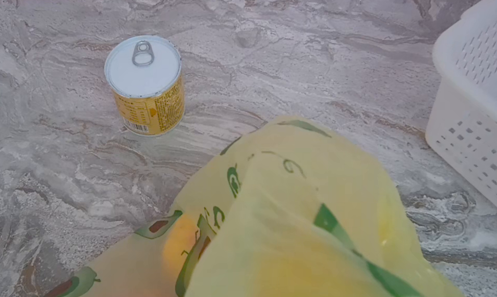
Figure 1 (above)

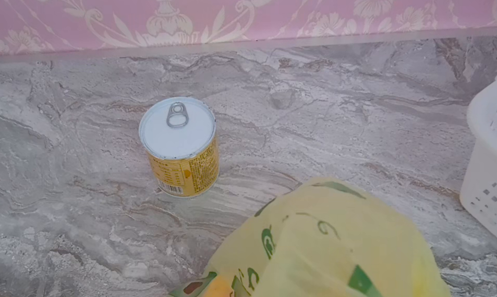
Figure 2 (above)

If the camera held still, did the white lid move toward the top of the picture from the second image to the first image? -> yes
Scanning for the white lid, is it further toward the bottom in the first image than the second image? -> no
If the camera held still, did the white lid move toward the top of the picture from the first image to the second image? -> no
